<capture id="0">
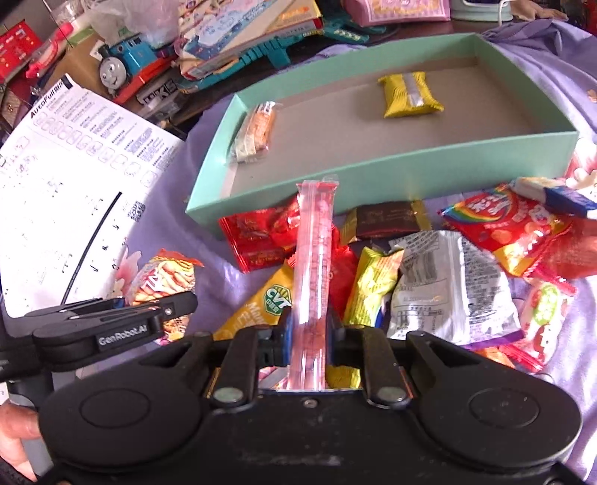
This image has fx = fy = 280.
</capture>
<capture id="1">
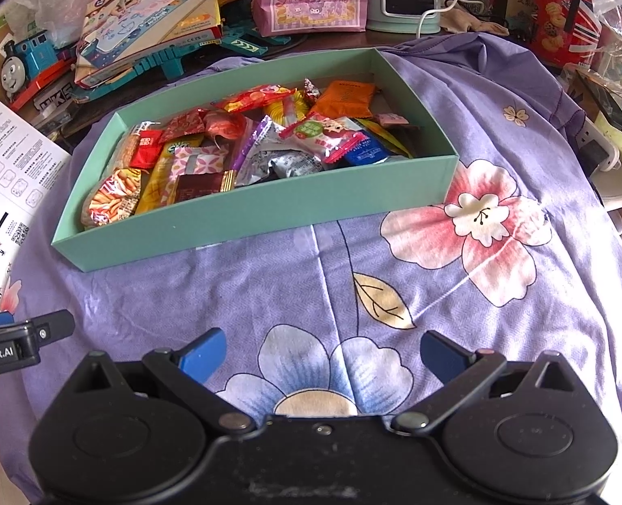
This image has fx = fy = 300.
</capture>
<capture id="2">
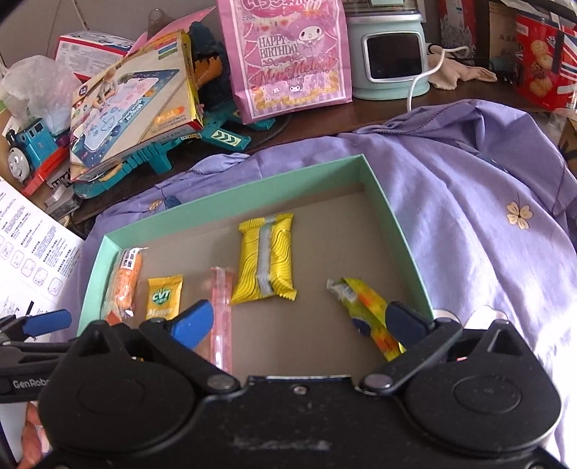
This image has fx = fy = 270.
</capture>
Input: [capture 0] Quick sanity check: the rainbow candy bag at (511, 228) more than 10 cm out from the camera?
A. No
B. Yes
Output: B
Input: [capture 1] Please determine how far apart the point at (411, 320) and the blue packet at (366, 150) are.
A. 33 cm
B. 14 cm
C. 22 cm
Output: B
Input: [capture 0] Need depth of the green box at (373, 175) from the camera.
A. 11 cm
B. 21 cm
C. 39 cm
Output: B
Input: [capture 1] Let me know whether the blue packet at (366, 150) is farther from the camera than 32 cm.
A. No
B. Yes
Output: A
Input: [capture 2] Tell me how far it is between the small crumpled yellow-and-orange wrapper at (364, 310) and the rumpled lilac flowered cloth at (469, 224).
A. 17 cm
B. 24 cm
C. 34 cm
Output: A
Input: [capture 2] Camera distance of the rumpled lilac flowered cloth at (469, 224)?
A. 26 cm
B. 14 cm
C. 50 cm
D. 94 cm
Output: A
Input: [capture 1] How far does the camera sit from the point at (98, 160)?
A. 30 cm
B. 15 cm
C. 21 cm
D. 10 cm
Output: A
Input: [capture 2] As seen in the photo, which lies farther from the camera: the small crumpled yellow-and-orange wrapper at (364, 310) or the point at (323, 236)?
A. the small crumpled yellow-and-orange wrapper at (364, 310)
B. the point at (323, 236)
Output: B
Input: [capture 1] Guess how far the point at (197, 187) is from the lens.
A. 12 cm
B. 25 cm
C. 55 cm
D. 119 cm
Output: B
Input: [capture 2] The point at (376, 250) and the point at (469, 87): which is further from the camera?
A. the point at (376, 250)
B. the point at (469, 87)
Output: B
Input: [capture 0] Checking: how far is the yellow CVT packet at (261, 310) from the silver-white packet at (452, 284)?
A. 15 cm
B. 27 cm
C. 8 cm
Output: A
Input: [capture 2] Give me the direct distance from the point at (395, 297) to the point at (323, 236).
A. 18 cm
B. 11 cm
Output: B
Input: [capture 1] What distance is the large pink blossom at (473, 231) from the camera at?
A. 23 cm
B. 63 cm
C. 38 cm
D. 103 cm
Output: A
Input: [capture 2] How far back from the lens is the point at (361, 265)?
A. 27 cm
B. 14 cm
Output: A
